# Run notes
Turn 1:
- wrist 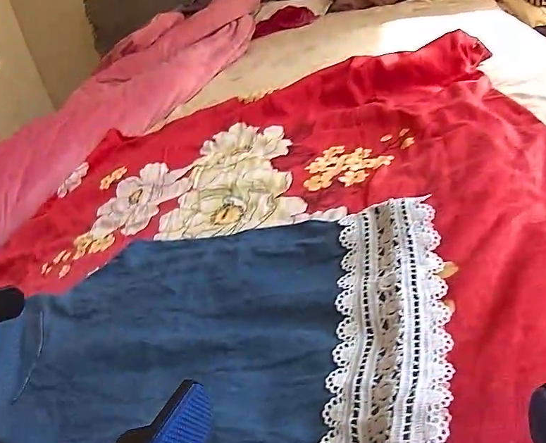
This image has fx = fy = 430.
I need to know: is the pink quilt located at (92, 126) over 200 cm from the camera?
nope

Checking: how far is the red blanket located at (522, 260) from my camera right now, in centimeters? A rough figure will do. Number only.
24

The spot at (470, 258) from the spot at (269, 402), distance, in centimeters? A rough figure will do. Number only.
16

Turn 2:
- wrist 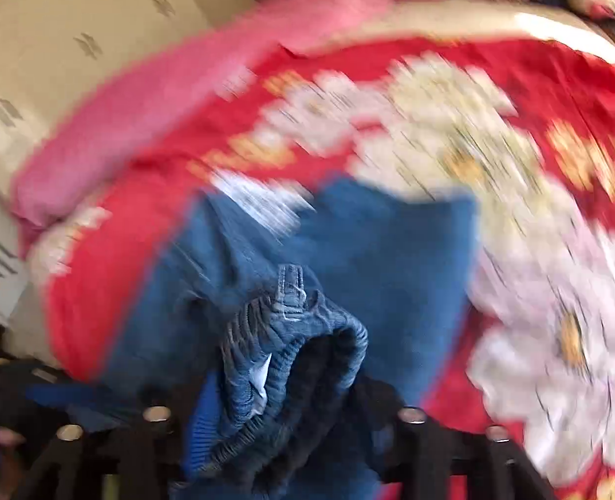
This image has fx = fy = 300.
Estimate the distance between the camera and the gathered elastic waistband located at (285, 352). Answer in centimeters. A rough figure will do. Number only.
10

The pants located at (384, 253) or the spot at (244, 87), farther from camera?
spot at (244, 87)

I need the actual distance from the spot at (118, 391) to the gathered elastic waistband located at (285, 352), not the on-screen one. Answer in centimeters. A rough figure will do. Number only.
12

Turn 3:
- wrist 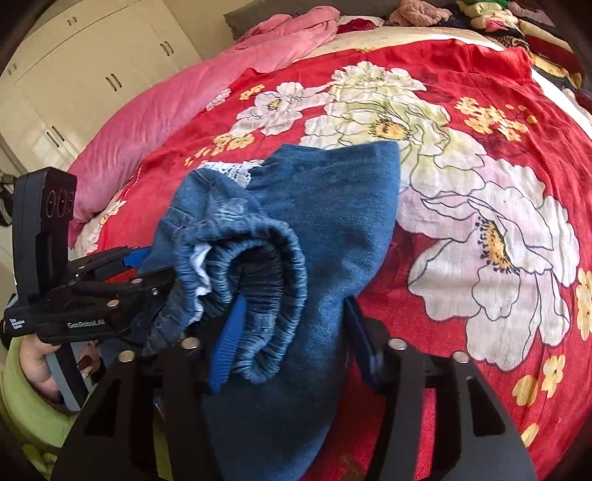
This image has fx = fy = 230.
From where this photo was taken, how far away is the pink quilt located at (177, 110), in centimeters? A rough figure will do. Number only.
49

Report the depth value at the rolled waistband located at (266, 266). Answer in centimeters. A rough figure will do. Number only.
11

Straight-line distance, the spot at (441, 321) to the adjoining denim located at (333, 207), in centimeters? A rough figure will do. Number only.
8

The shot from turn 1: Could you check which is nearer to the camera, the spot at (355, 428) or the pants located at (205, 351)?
spot at (355, 428)

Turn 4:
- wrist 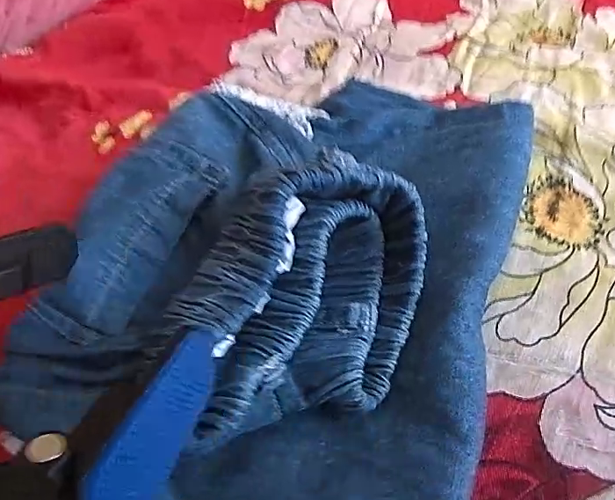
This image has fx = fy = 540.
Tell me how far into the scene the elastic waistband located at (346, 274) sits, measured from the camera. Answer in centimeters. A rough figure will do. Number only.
19

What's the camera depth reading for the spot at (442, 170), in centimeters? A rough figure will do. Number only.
22

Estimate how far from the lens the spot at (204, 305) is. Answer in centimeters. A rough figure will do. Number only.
17

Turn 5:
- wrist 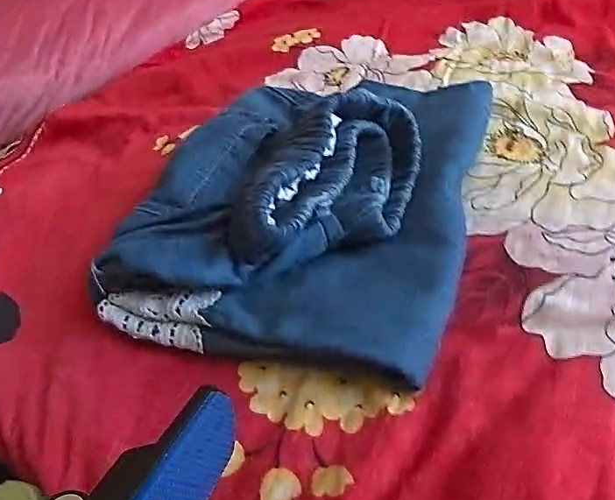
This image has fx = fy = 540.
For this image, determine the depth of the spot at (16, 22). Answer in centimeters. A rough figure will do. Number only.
61

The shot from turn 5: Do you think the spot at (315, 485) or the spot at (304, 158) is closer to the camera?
spot at (315, 485)

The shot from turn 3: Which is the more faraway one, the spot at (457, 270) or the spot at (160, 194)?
spot at (160, 194)

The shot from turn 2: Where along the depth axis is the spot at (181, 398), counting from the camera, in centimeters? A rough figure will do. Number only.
8

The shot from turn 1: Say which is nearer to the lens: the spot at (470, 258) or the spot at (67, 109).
spot at (470, 258)

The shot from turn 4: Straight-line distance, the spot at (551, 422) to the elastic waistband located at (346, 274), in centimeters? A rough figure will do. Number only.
9

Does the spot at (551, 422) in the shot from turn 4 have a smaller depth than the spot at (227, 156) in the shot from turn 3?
yep

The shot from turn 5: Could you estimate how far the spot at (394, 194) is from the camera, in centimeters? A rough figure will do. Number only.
27

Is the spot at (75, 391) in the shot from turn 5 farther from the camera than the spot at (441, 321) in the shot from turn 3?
yep

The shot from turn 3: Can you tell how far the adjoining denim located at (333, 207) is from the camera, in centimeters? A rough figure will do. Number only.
12

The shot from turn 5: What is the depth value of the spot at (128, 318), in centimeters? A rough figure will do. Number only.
27

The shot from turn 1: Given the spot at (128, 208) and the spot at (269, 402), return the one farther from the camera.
spot at (128, 208)

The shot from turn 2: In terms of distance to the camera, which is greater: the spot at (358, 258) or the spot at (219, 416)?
spot at (358, 258)

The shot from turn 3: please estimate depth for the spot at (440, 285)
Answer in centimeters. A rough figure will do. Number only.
10

